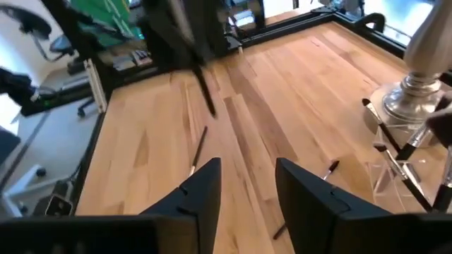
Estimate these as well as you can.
If the dark-handled brush located at (335, 164) is struck on the side facing toward the thin brush handle located at (407, 182), which way does it get knocked from the camera's view, right or left? Left
In the camera's view, would moving the gripper a little to the left bring it sideways nearer to the dark-handled brush located at (335, 164)? No
